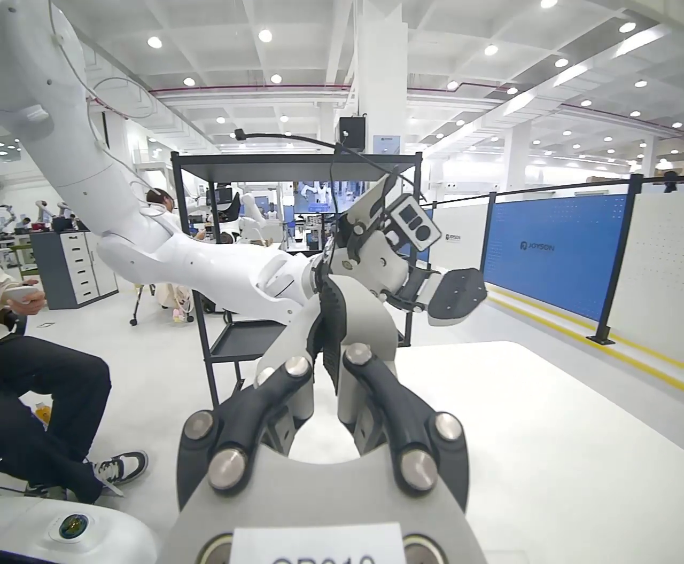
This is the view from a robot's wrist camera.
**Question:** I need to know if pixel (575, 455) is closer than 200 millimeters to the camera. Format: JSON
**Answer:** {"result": false}

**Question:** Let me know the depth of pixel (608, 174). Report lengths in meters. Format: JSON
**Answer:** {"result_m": 4.063}

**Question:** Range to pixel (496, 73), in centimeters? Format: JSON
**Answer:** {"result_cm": 329.1}

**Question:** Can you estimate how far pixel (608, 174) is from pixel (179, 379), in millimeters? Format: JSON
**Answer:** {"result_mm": 6646}

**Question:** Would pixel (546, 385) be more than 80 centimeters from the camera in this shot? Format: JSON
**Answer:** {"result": false}

